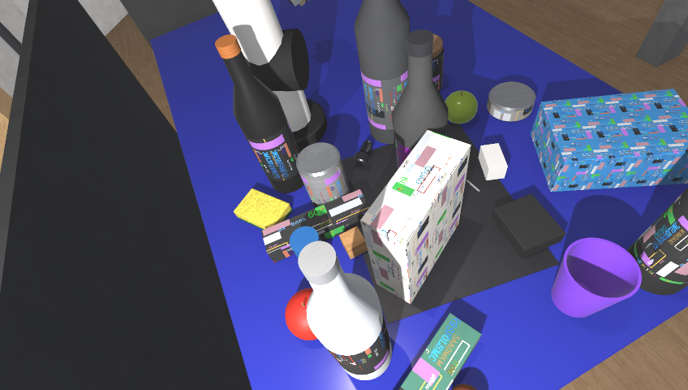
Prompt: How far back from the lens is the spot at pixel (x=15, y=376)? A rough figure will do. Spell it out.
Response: Thirty-two centimetres.

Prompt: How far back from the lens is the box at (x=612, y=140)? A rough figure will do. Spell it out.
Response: Fifty-six centimetres.

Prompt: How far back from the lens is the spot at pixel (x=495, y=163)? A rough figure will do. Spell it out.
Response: Sixty-three centimetres.

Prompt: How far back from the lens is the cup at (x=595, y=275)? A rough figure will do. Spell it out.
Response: Fifty centimetres.

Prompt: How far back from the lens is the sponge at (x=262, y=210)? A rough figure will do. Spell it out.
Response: Sixty-seven centimetres.

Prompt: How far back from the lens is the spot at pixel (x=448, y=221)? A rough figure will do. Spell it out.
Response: Fifty-three centimetres.

